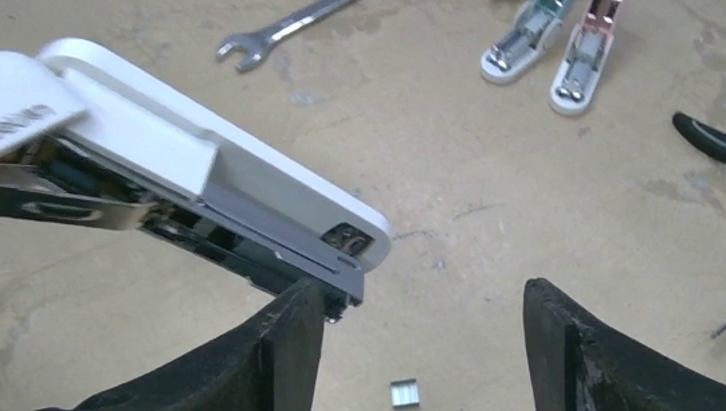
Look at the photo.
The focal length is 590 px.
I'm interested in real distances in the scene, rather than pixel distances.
The point at (501,313) is how far from the point at (460,288)? A rough figure will do. Answer in a sentence. The vector from the point at (460,288) to the point at (501,313) has a length of 3 cm.
What's the range from the camera to the point at (536,251)? A rough figure will do. Answer in a sentence. The point at (536,251) sits 33 cm from the camera.
Depth estimate for the point at (377,54), please. A rough figure will do. Answer in a sentence. The camera is separated from the point at (377,54) by 42 cm.
Which one's nearer, the point at (501,313) or the point at (228,235)? Answer in a sentence. In this photo, of the point at (501,313) and the point at (228,235), the one closer to the camera is the point at (228,235).
